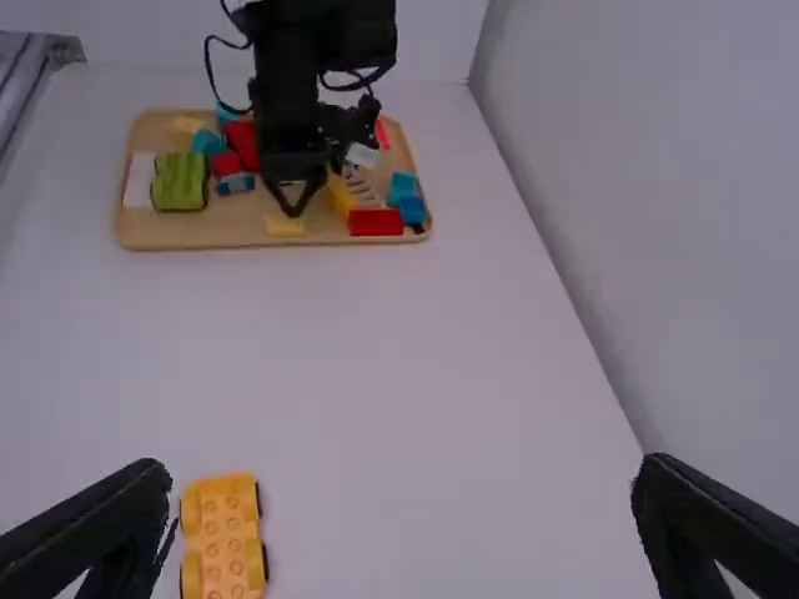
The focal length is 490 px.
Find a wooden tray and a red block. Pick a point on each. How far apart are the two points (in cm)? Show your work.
Wooden tray: at (231, 221), depth ~ 59.2 cm
Red block: at (367, 221), depth ~ 60.5 cm
Gap in the image plane ~ 16.4 cm
Depth gap = 60.5 - 59.2 = 1.3 cm
Total distance = sqrt(gap in the image plane**2 + depth gap**2) = sqrt(16.4**2 + 1.3**2) = 16.5 cm
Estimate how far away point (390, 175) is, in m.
0.695
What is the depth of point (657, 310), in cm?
50.6
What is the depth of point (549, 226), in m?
0.688
